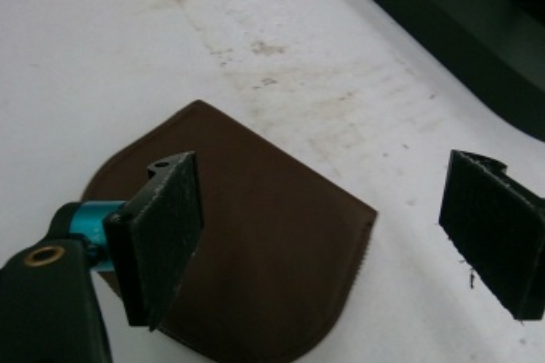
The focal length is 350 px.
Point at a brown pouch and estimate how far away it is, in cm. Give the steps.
Location: (274, 267)
Opposite edges: (163, 329), (278, 150)
Size in pixels = sqrt((278 - 163)^2 + (329 - 150)^2) = 213 px
True size: about 9.9 cm
Distance = focal length * true size / size in pixels = 350 * 9.9 / 213 = 16.3 cm
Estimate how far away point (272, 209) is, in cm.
16.4
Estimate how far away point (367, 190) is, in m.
0.18
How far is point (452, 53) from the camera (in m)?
0.24
